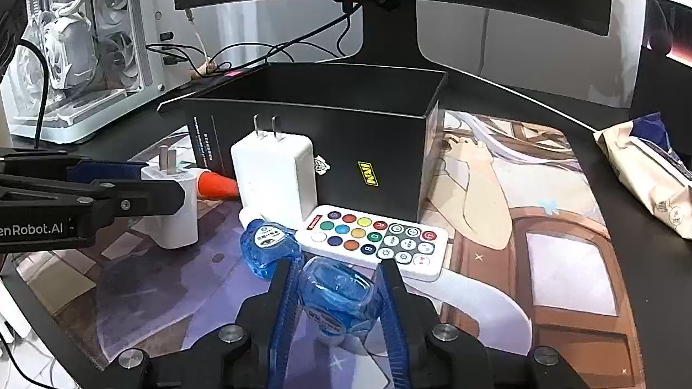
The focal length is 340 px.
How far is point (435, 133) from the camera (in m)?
0.219
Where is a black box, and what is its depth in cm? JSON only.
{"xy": [371, 122], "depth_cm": 17.9}
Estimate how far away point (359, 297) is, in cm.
10.9
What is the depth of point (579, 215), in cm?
20.3
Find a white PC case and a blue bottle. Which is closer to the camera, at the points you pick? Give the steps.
White PC case: pixel (117, 3), depth ≈ 41.6 cm
Blue bottle: pixel (343, 301), depth ≈ 10.7 cm
Compare the depths: 10.7 < 41.6
Closer: blue bottle
